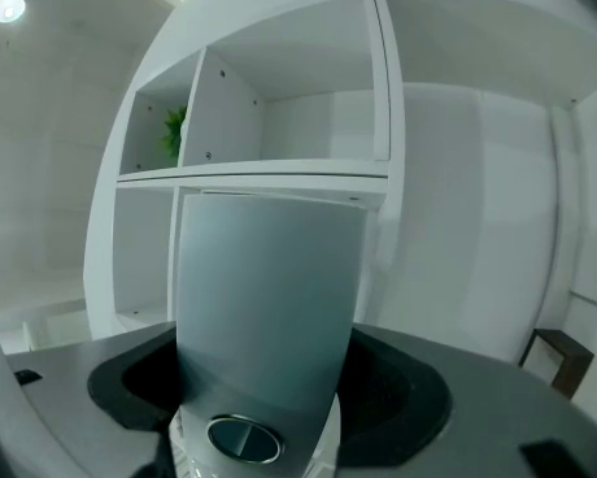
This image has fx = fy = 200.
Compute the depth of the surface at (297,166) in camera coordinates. 214 mm
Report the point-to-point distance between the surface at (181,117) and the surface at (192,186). 247 mm
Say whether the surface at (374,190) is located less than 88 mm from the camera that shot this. no
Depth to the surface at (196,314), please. 56 mm
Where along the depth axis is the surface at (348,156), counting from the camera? 419 mm
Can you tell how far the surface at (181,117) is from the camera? 365 mm
